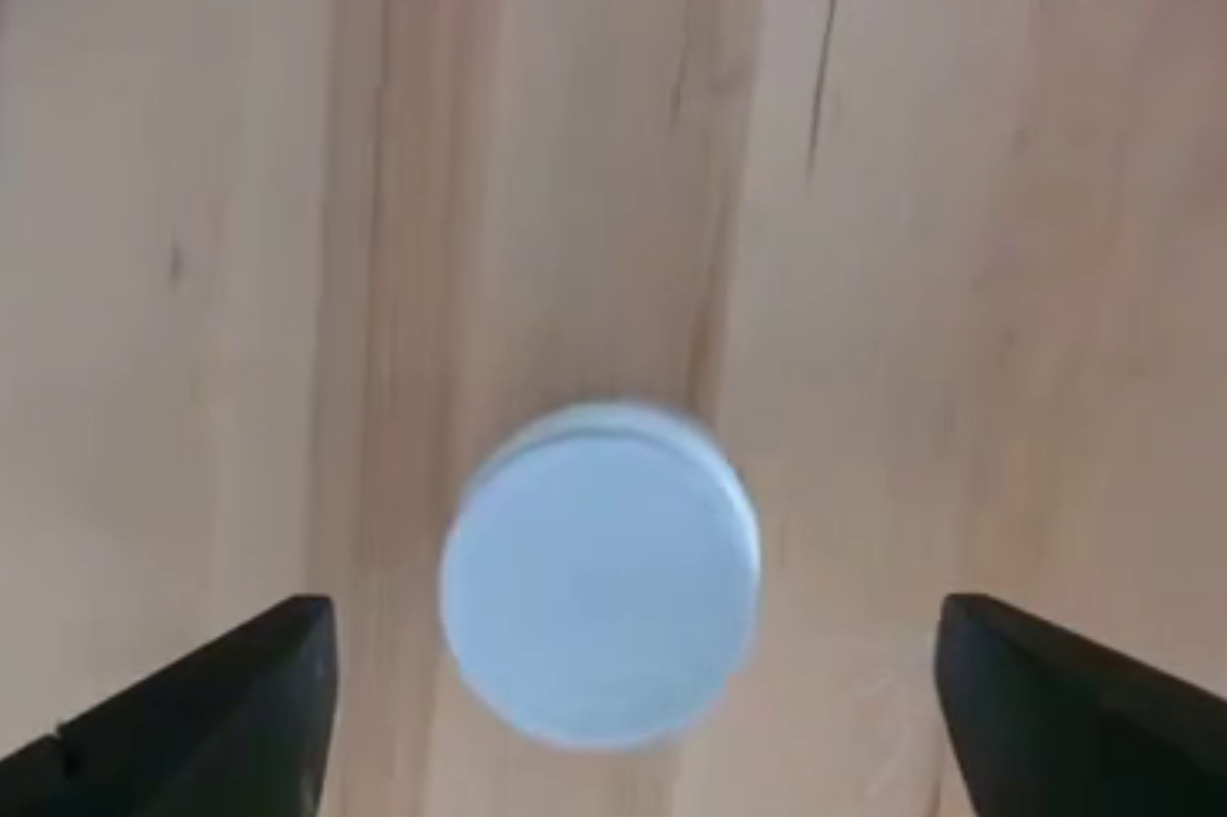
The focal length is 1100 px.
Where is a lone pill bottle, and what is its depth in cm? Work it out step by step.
Pixel: (601, 578)
Edge pixels: (441, 575), (758, 575)
Span in pixels = 758 - 441 = 317 px
Actual span ~ 3.5 cm
Distance from the camera = focal length * actual span / span in pixels = 1100 * 3.5 / 317 = 12.1 cm
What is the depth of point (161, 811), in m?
0.067
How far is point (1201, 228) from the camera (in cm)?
17.6
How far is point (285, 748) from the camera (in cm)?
8.9
